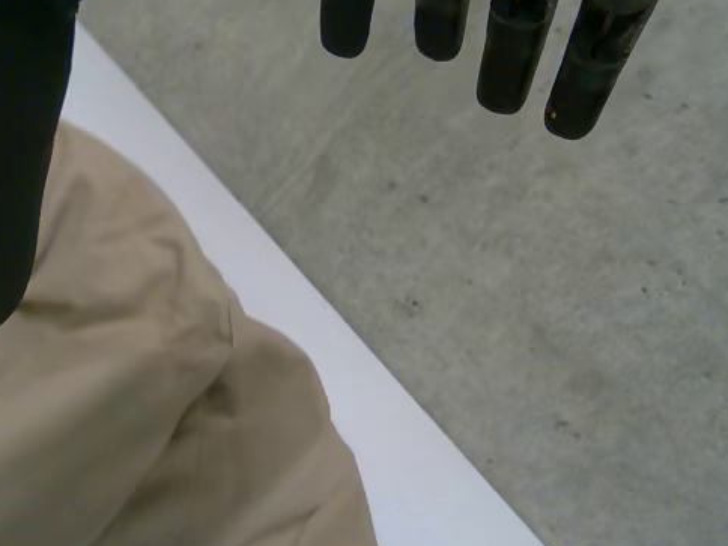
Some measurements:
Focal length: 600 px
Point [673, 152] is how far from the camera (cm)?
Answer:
58.4 centimeters.
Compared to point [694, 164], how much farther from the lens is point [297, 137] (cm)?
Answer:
13.0 centimeters.
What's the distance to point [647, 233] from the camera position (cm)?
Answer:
60.0 centimeters.
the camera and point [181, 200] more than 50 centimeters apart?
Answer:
Yes.
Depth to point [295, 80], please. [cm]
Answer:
70.1 centimeters.
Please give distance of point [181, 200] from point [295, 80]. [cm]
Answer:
20.1 centimeters.
